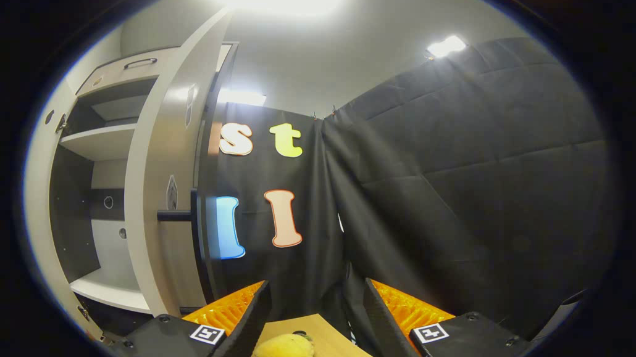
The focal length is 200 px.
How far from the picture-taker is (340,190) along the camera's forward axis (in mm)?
1030

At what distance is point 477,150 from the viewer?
0.477m

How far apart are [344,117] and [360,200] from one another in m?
0.605

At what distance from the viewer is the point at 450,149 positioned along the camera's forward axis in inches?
22.26

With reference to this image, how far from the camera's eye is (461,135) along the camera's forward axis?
0.530 m

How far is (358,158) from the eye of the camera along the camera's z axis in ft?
3.184

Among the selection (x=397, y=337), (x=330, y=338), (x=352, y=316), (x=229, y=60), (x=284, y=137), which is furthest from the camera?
(x=284, y=137)

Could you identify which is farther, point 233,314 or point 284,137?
point 284,137

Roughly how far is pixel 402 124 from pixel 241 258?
0.933 meters

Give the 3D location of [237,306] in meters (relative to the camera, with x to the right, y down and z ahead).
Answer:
(-0.050, 0.086, 0.088)

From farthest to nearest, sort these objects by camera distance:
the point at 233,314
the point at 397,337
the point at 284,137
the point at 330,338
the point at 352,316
the point at 284,137 → the point at 352,316 → the point at 330,338 → the point at 233,314 → the point at 397,337

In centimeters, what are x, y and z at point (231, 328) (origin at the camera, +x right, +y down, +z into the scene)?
(-4.3, 8.2, 6.2)

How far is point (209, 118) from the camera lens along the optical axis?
0.318 m

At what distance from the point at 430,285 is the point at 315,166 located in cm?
92.1

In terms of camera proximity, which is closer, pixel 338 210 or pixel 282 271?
pixel 282 271

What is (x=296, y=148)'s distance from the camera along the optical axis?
1.170 m

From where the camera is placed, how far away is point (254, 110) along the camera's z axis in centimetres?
114.9

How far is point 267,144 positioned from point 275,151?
0.202ft

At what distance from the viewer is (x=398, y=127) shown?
785 millimetres

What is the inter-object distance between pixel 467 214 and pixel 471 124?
339mm

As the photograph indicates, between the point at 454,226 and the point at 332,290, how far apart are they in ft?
2.279

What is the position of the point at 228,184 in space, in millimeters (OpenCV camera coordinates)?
(-397, 20, 816)

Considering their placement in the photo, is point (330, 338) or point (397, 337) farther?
point (330, 338)
